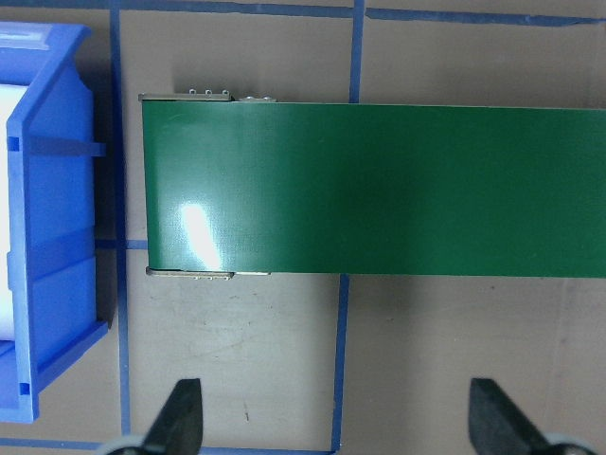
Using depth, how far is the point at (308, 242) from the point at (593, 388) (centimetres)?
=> 37.5
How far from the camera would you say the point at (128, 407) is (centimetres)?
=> 49.6
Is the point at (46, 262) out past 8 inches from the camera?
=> Yes.
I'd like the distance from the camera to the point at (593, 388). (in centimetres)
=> 49.2
